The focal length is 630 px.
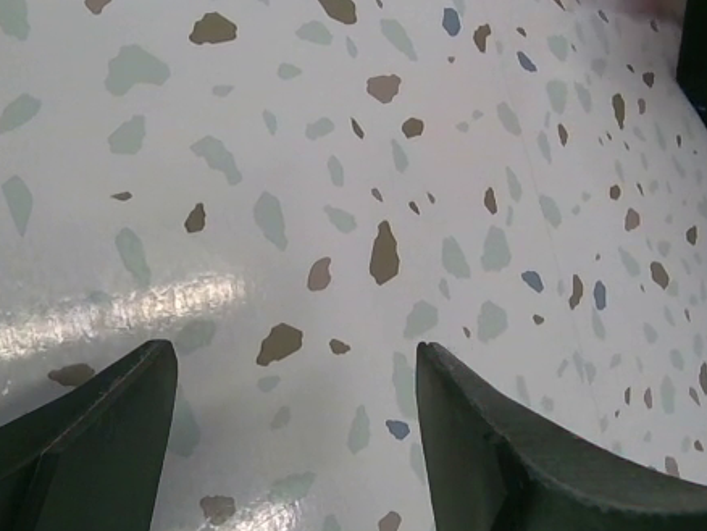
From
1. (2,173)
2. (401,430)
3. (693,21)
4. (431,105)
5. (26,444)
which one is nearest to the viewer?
(26,444)

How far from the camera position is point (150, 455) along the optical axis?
124 millimetres

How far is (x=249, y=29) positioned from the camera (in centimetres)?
21.8

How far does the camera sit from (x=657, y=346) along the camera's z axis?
0.357 meters

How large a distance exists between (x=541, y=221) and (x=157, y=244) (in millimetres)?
196

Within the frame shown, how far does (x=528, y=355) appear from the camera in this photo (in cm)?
28.2

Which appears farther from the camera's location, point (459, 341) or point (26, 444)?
point (459, 341)

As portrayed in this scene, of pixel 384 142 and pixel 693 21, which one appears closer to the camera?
pixel 384 142

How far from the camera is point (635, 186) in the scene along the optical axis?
1.241ft

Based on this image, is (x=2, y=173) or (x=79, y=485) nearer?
(x=79, y=485)

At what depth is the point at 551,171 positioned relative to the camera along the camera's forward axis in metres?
0.323

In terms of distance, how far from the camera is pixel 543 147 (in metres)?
0.323

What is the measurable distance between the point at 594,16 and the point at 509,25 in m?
0.099

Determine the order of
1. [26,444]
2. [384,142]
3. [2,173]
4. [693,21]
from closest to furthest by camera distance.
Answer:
1. [26,444]
2. [2,173]
3. [384,142]
4. [693,21]

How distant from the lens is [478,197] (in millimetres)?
280

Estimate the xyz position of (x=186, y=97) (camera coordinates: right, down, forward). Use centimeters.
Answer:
(-5.3, -5.3, 19.7)

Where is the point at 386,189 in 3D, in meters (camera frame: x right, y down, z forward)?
(0.013, -0.030, 0.245)

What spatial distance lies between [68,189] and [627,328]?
0.939ft

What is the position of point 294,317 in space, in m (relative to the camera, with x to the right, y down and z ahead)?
(-0.019, 0.017, 0.207)

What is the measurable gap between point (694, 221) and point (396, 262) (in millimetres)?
279

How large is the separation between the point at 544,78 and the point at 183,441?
0.874ft

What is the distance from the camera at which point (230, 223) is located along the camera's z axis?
198 mm

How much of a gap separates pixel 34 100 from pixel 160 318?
6.9cm
